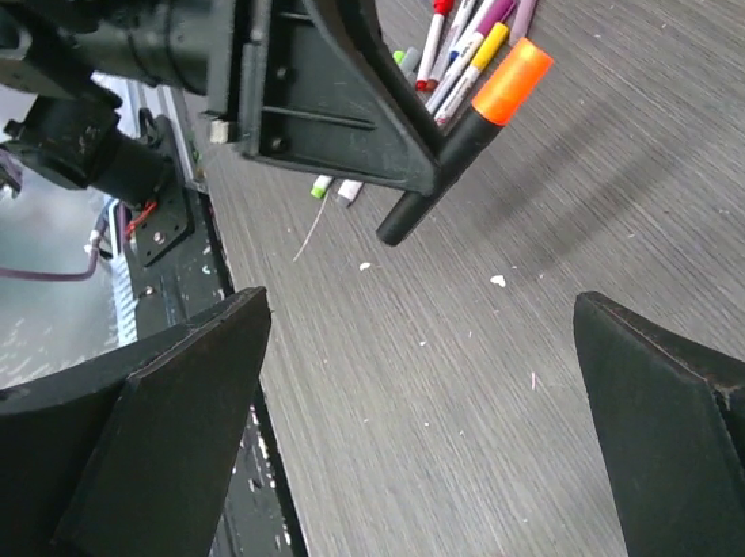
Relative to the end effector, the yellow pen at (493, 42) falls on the right.
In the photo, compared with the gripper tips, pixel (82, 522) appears lower.
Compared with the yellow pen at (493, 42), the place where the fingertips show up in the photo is lower.
